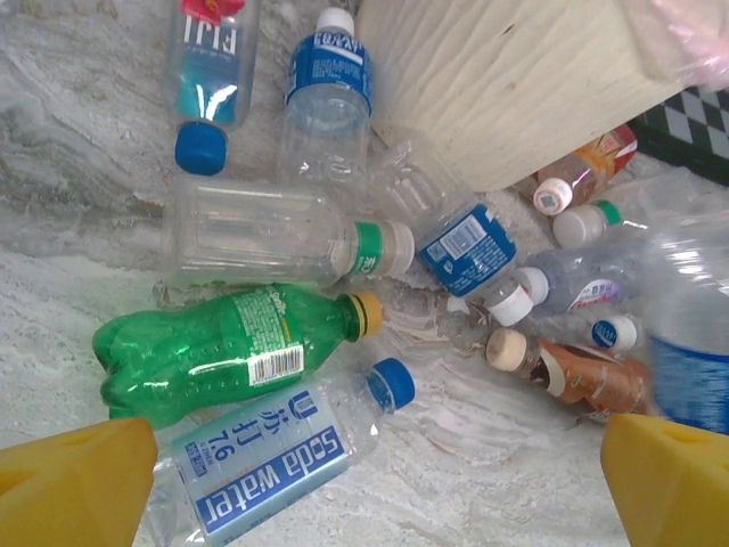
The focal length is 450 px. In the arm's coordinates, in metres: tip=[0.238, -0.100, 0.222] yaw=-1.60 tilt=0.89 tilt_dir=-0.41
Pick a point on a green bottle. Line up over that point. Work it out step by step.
Green bottle: at (234, 348)
Going straight down, the gripper lands at: (249, 441)
Offset right in the image ~ -0.012 m
Offset up in the image ~ 0.046 m
Image right, in the arm's axes = (cos(yaw), sin(yaw)) = (cos(-1.60), sin(-1.60)) = (-0.029, -1.000)
Image up, in the arm's axes = (-sin(yaw), cos(yaw)) = (1.000, -0.029)
Move = offset right * image right + offset up * image up = -0.012 * (-0.029, -1.000) + 0.046 * (1.000, -0.029) = (0.046, 0.011) m
New position = tip + move = (0.238, -0.100) + (0.046, 0.011) = (0.284, -0.089) m
Distance to move = sqrt(0.046**2 + 0.011**2) = 0.047 m
Lined up before moving (within 0.02 m)? 0.047 >= 0.02, so no
